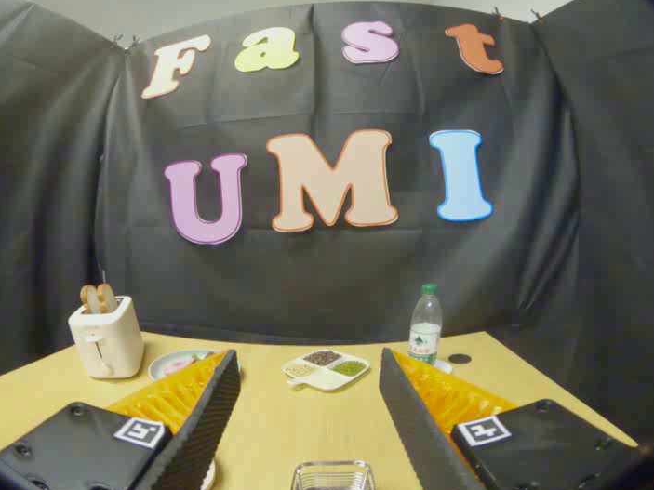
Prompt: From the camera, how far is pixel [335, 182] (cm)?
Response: 81.8 centimeters.

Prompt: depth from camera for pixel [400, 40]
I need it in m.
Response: 0.747 meters.

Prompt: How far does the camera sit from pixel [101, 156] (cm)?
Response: 89.2 centimeters.

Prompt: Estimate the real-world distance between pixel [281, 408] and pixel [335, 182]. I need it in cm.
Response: 64.5 centimeters.

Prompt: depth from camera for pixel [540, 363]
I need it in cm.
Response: 72.9 centimeters.

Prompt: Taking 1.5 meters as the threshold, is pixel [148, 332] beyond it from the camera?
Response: No.

